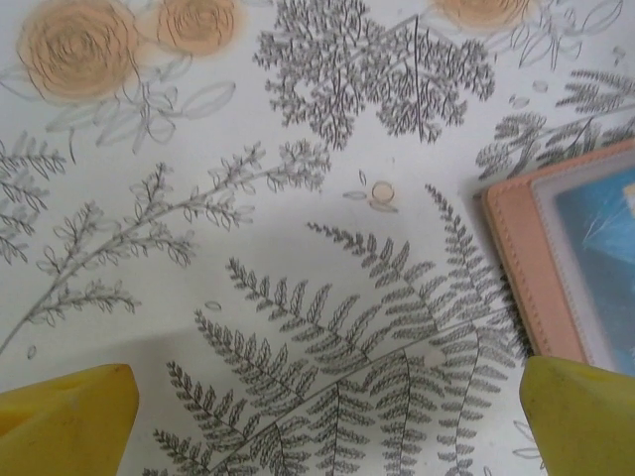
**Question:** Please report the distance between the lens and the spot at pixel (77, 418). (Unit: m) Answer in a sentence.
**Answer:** The spot at pixel (77, 418) sits 0.075m from the camera.

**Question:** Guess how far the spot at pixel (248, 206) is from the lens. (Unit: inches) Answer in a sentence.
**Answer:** Relative to the camera, the spot at pixel (248, 206) sits at a depth of 5.1in.

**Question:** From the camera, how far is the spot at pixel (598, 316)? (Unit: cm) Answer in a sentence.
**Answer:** Relative to the camera, the spot at pixel (598, 316) sits at a depth of 12.6cm.

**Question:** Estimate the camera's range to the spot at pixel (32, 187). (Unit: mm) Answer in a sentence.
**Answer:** From where the picture was taken, the spot at pixel (32, 187) is about 127mm away.

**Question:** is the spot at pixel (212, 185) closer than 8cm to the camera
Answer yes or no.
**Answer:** no

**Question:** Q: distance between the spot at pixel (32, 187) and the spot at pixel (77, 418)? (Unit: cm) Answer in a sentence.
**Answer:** Between the spot at pixel (32, 187) and the spot at pixel (77, 418), the distance is 8.8cm.

